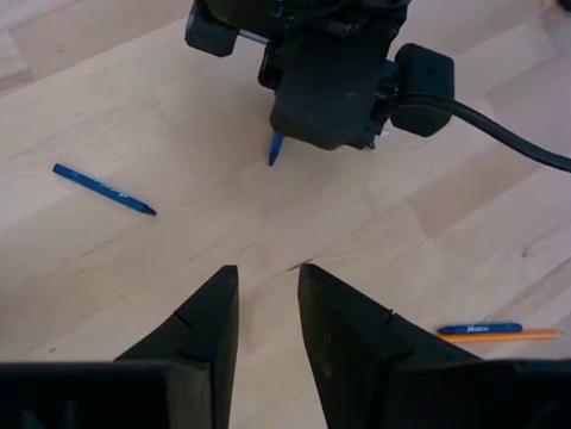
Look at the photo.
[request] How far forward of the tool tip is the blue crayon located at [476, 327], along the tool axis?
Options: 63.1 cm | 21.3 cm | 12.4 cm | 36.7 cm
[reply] 21.3 cm
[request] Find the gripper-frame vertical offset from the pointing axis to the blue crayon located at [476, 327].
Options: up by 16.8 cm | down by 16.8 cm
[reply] down by 16.8 cm
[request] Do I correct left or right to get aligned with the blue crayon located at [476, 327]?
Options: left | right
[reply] right
